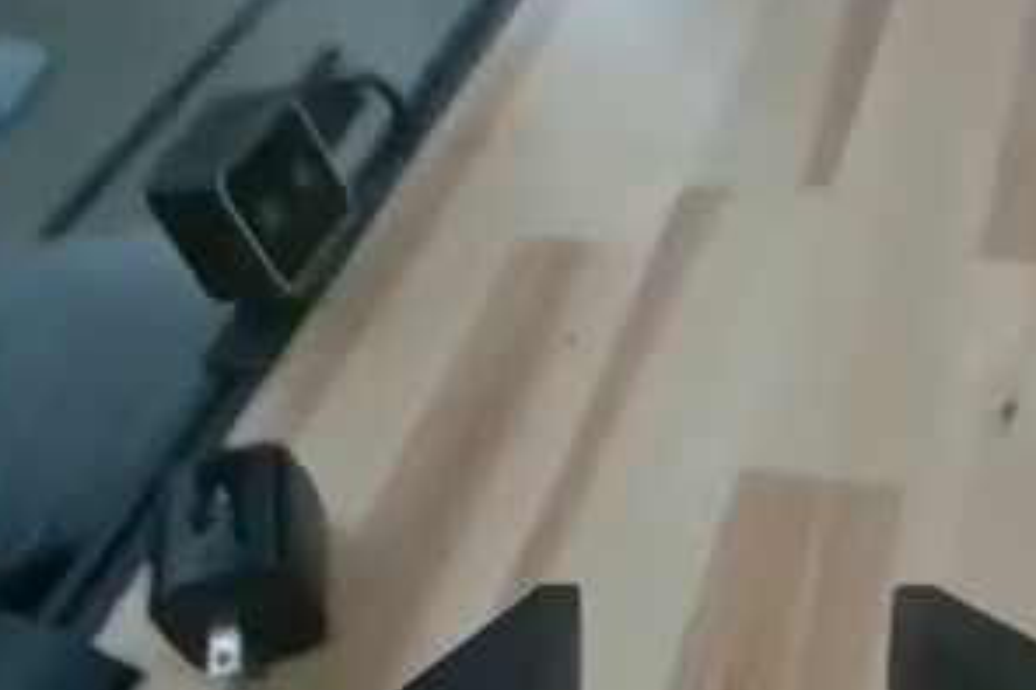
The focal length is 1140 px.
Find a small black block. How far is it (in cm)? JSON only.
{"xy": [243, 562], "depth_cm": 23.6}
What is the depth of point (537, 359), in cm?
30.3
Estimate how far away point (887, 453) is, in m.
0.26
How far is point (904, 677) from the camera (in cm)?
10.1
